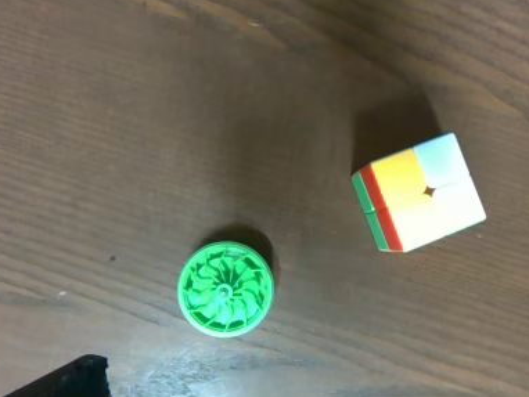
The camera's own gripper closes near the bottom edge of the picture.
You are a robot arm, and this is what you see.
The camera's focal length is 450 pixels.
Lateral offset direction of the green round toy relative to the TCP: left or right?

Left.

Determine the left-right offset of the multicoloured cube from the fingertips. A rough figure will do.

5 cm right.

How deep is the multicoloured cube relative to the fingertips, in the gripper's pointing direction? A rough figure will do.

14 cm.

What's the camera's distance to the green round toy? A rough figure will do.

24 cm.

